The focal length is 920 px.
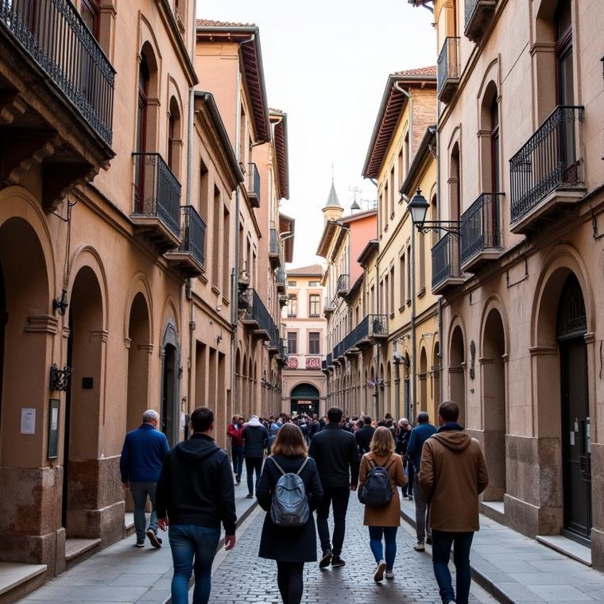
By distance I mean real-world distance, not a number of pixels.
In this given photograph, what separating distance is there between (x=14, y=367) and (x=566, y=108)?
714 cm

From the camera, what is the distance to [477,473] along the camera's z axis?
328 inches

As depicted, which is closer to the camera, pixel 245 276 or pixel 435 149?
pixel 435 149

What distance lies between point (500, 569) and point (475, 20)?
9692mm

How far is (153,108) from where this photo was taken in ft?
50.5

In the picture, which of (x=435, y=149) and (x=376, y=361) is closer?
(x=435, y=149)

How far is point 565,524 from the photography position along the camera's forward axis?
12489 mm

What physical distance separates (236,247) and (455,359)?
358 inches

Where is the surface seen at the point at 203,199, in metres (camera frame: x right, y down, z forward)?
(-2.34, -2.42, 21.83)

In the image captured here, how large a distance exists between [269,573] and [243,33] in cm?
2010

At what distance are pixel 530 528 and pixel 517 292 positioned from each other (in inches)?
142

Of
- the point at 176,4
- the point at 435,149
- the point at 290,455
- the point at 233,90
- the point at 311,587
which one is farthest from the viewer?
the point at 233,90

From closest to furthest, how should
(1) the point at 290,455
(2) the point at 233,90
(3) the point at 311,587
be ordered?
(1) the point at 290,455 → (3) the point at 311,587 → (2) the point at 233,90

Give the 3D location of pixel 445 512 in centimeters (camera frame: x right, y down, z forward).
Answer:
(126, 185, 807)

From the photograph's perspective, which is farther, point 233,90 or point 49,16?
point 233,90

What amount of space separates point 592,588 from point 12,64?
7.17 m

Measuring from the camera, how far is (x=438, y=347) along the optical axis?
22.7m

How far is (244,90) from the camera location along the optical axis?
30.8 m

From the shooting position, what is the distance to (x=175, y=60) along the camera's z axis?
56.2ft

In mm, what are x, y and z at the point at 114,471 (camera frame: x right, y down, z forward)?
(-2508, 2266, 12438)

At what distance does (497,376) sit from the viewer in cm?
1673

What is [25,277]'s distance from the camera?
972 centimetres

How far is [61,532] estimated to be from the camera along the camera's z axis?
9861mm
